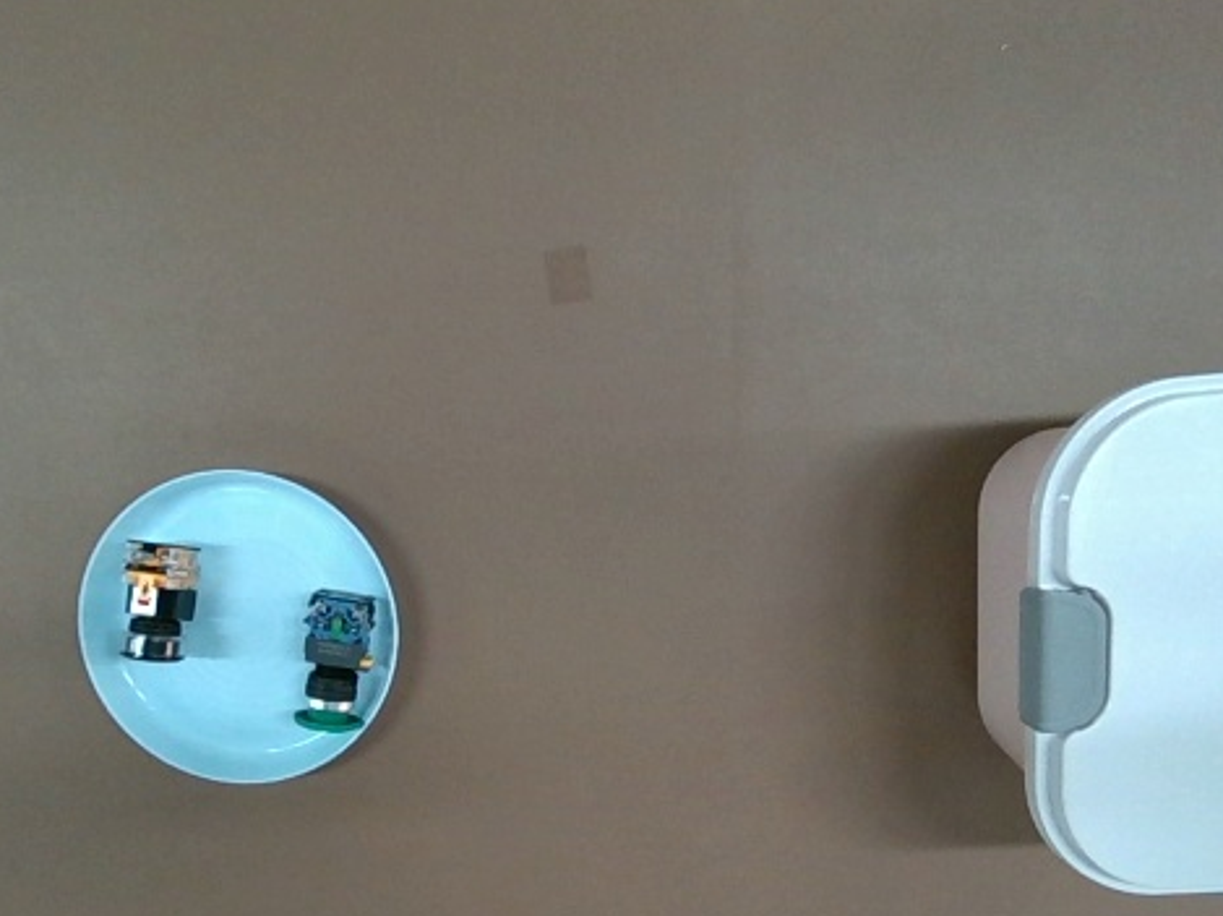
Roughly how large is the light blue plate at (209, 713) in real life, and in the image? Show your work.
True span ≈ 18.3 cm
Edge pixels: (79, 626), (395, 626)
Span in the image = 395 − 79 = 316 px
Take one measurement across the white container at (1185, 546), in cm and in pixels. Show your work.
True span ≈ 23.7 cm
Edge pixels: (1183, 379), (1183, 891)
Span in the image = 891 − 379 = 512 px
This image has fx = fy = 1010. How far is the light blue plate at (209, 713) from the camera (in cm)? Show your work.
Distance from the camera = focal length × true span / span in the image = 1010 × 18.3 / 316 = 58.5 cm
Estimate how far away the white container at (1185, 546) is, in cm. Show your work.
Distance from the camera = focal length × true span / span in the image = 1010 × 23.7 / 512 = 46.8 cm
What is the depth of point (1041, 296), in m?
0.57
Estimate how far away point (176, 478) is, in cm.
56.2
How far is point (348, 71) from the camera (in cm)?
54.5
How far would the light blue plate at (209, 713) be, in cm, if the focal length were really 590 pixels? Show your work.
Distance from the camera = focal length × true span / span in the image = 590 × 18.3 / 316 = 34.2 cm
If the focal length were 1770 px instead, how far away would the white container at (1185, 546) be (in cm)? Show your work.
Distance from the camera = focal length × true span / span in the image = 1770 × 23.7 / 512 = 81.9 cm
